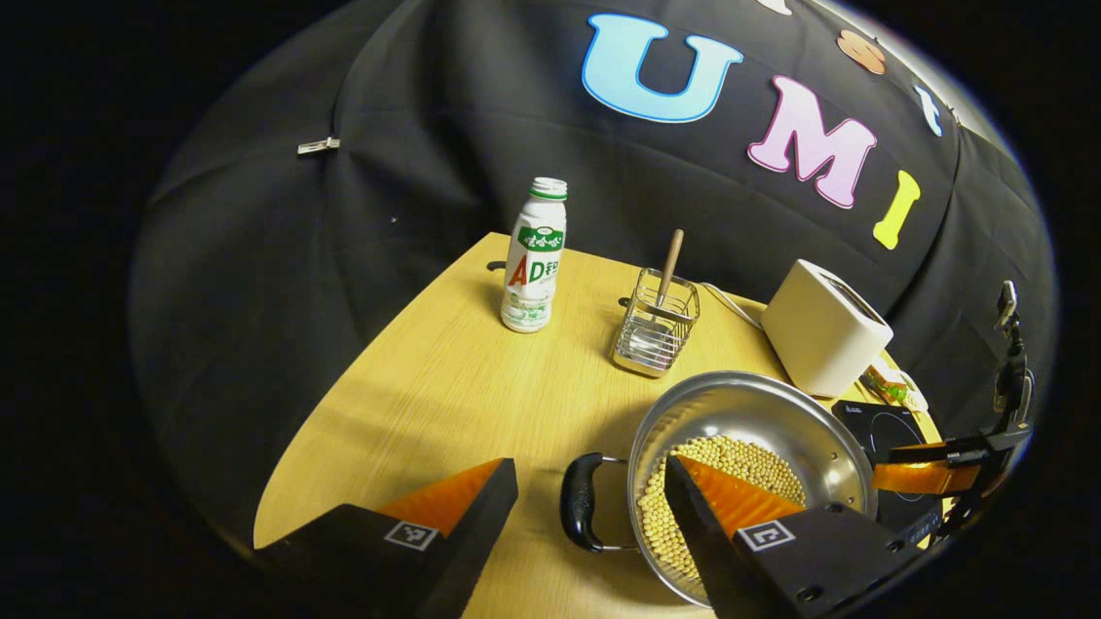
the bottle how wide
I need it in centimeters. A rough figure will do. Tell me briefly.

roughly 5 cm

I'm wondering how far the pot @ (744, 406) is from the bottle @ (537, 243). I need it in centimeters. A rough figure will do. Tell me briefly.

It's about 28 cm.

